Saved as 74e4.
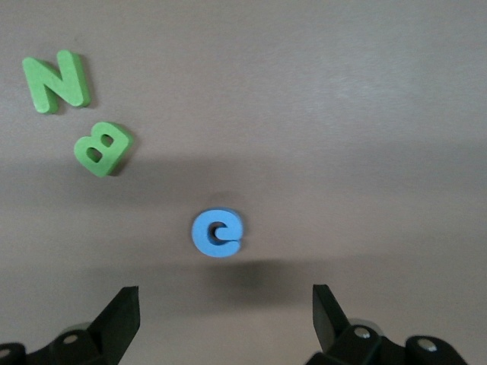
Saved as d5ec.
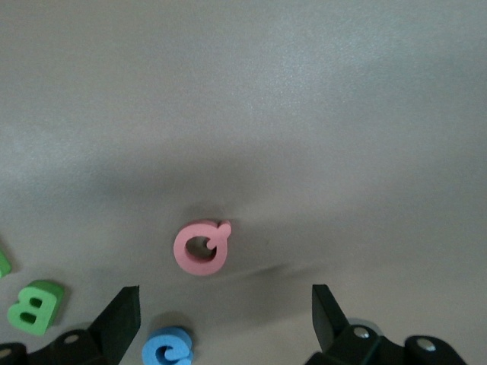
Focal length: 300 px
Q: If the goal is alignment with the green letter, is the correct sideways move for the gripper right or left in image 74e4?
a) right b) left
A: b
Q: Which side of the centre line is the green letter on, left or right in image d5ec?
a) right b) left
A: b
